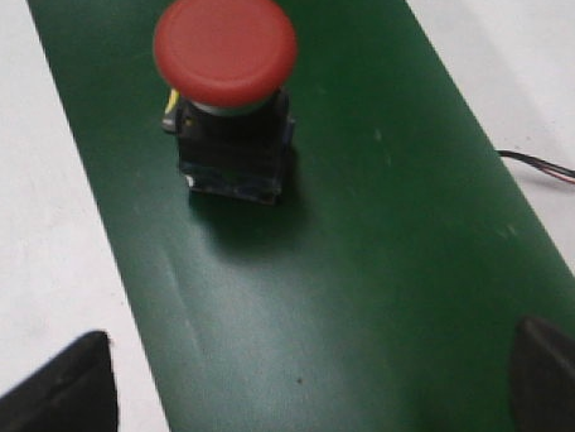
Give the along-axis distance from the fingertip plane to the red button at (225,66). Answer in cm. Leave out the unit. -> 5.8
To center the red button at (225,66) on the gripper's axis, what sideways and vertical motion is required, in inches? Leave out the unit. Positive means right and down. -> -1.0, -1.9
